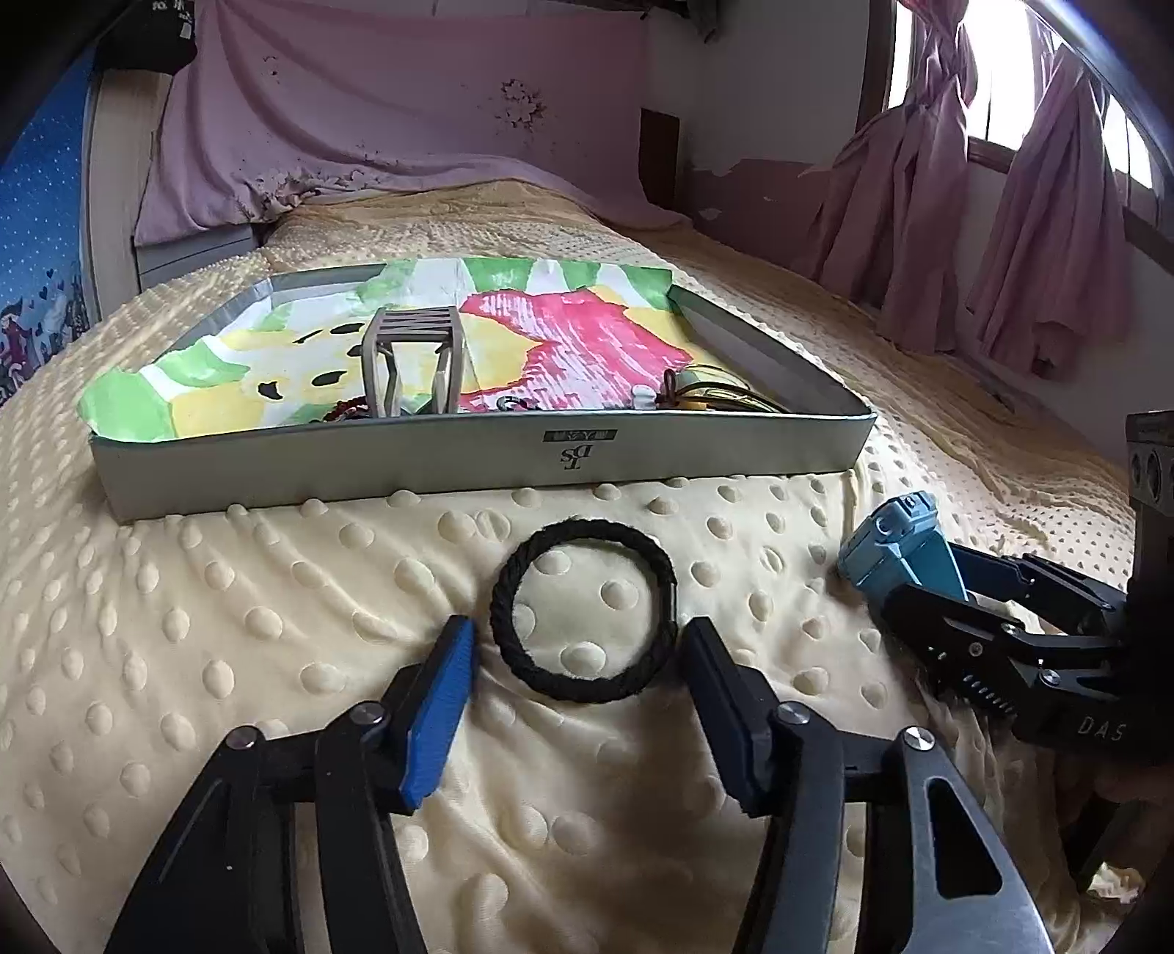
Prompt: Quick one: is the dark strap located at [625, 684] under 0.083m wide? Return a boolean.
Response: True

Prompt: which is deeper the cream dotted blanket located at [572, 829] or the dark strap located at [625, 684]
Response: Farther: the dark strap

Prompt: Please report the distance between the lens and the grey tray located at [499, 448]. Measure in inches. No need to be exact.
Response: 5in or so.

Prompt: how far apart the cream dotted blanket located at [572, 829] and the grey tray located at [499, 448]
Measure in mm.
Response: About 104mm.

